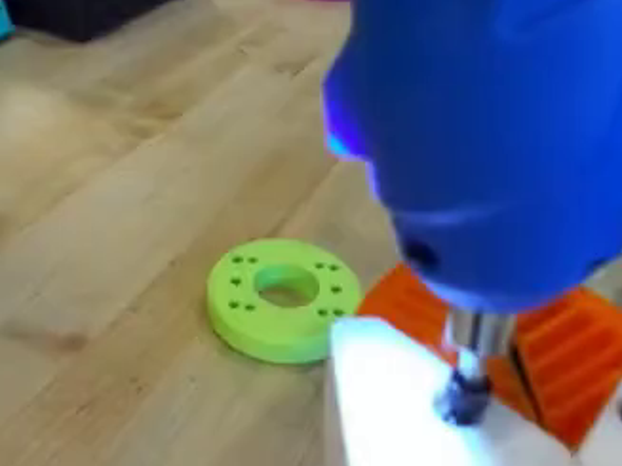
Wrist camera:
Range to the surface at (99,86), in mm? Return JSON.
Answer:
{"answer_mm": 592}
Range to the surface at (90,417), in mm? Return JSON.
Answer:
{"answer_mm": 328}
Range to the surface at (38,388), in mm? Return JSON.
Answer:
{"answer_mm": 337}
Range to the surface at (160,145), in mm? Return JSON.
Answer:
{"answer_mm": 530}
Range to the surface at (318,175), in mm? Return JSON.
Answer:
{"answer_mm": 526}
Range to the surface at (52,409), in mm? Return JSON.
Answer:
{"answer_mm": 329}
